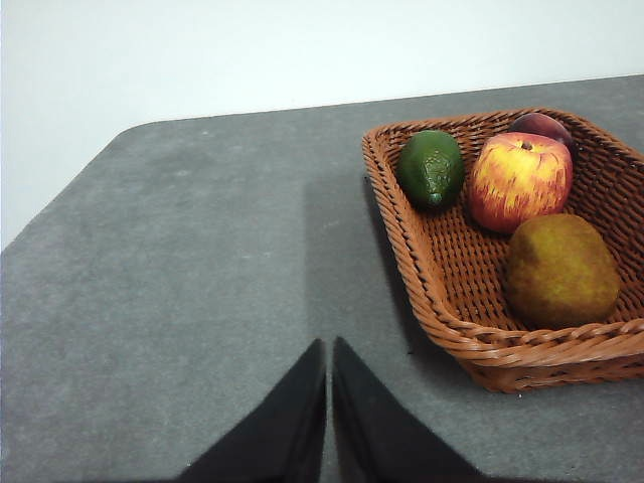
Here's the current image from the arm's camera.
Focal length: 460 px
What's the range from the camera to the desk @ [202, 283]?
13.6 inches
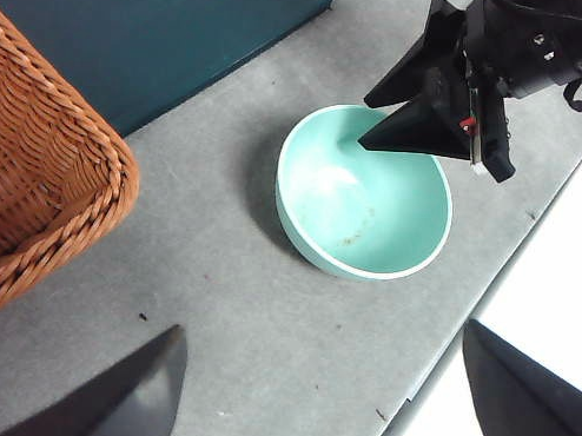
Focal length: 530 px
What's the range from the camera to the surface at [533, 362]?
3.8 inches
